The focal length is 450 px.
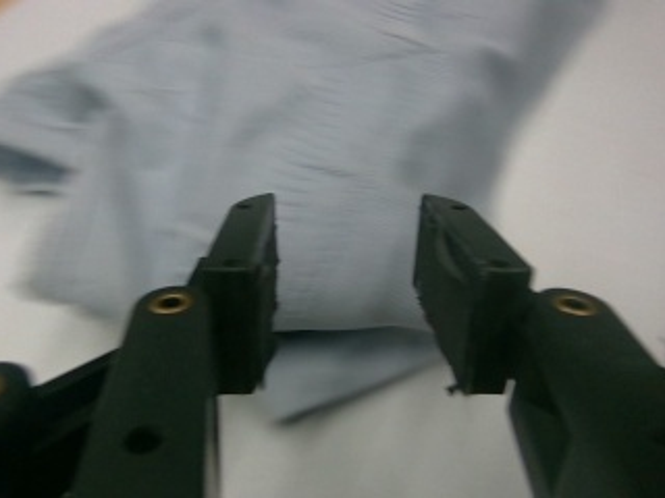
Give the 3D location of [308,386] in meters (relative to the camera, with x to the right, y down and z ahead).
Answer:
(-0.009, 0.048, 0.158)

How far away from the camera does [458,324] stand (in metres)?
0.083

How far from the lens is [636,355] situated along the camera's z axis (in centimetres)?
6.4

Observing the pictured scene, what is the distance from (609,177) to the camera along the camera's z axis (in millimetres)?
190

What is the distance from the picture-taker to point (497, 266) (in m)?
0.079

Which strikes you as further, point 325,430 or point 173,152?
point 173,152

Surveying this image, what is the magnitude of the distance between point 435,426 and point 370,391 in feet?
0.077

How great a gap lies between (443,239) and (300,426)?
90 millimetres

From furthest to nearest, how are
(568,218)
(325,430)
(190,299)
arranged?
1. (568,218)
2. (325,430)
3. (190,299)

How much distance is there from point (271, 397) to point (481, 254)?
104 mm

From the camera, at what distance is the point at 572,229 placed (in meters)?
0.179

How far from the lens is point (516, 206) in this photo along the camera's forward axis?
0.619ft

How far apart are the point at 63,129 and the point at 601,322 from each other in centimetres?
25.1

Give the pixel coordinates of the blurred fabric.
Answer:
(343,125)

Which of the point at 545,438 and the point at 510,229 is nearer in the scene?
the point at 545,438

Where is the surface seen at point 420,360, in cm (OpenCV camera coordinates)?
(3.1, 3.9, 15.8)

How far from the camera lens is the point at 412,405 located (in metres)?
0.150

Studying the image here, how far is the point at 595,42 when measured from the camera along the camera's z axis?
0.240 m
